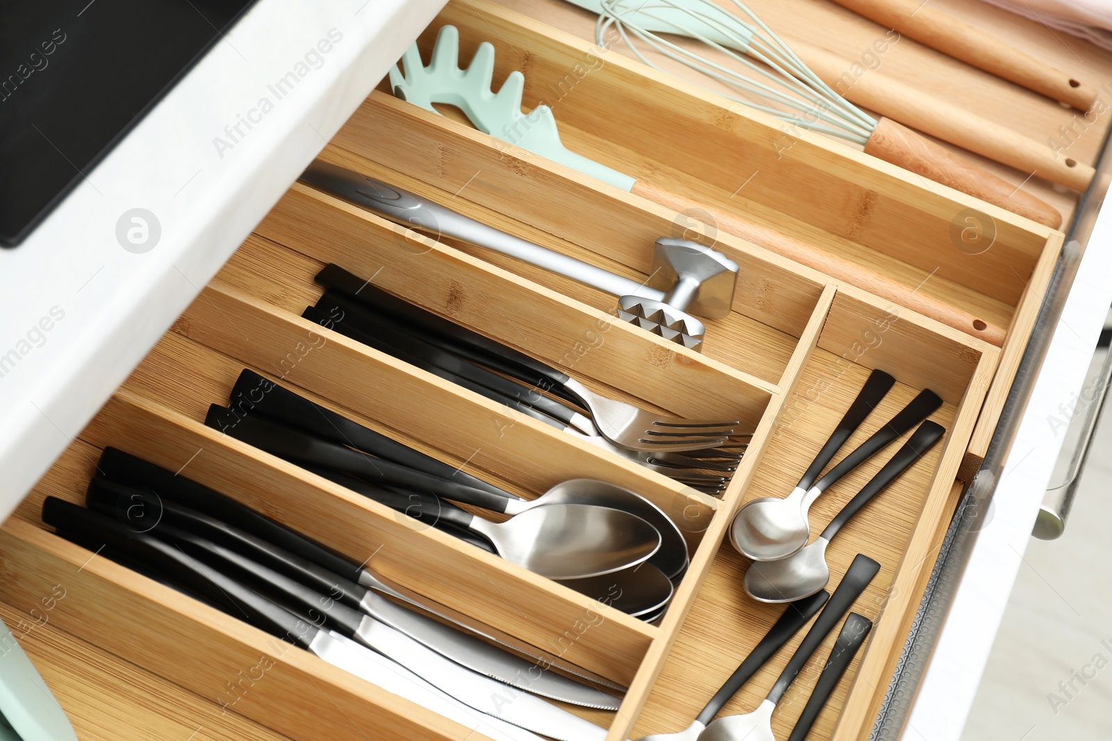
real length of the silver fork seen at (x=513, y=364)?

I'd put the silver fork seen at (x=513, y=364) at 19.1 centimeters.

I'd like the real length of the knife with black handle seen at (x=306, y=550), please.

22.3 centimeters.

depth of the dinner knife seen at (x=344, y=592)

47.5 centimeters from the camera.

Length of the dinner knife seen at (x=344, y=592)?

22.1 centimeters, roughly.

